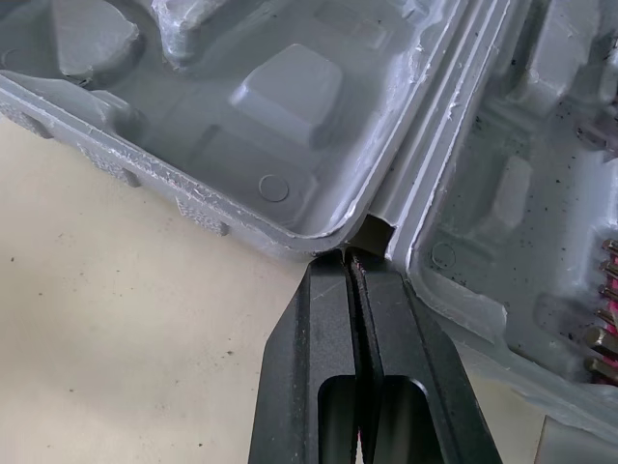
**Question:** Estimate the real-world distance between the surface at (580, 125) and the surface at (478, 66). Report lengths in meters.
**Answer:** approx 0.052 meters

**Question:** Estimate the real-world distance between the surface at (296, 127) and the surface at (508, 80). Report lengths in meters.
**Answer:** approx 0.077 meters

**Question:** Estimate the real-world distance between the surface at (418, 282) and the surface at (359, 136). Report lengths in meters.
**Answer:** approx 0.049 meters

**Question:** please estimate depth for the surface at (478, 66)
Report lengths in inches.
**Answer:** It's 4.4 inches away.

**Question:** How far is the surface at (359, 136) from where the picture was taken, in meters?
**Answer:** It's roughly 0.111 meters from the lens.

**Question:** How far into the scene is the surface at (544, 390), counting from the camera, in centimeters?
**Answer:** About 8.6 centimeters from the camera.

